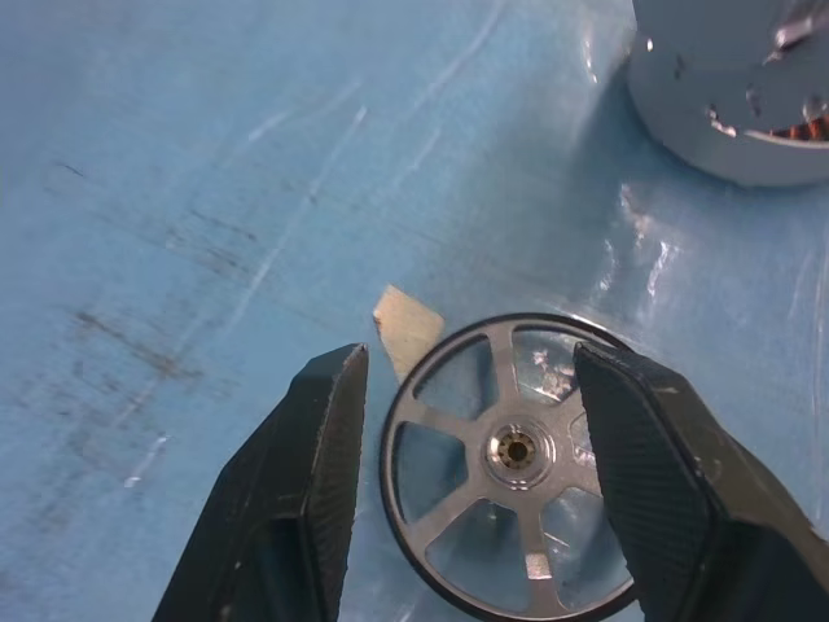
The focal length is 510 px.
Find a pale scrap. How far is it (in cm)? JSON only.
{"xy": [406, 324], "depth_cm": 18.3}
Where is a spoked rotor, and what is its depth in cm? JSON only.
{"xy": [514, 454], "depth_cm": 15.9}
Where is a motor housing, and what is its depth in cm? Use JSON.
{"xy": [740, 91], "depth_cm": 14.0}
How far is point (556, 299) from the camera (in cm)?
17.9
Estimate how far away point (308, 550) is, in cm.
6.4
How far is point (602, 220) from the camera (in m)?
0.184
